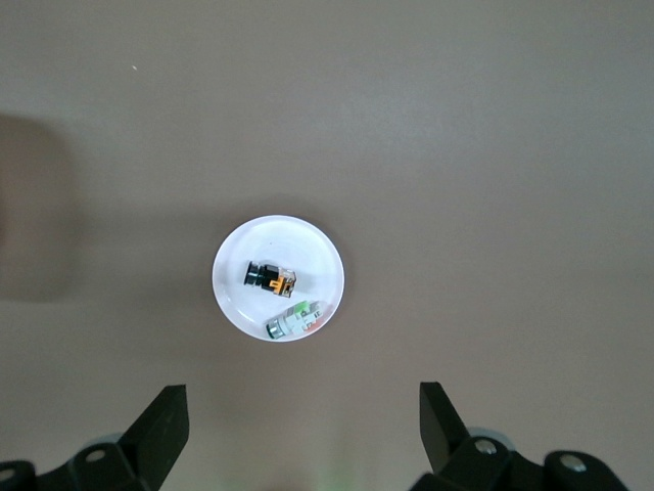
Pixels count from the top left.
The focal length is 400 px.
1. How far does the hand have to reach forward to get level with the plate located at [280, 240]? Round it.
0.40 meters
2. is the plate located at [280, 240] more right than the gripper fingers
no
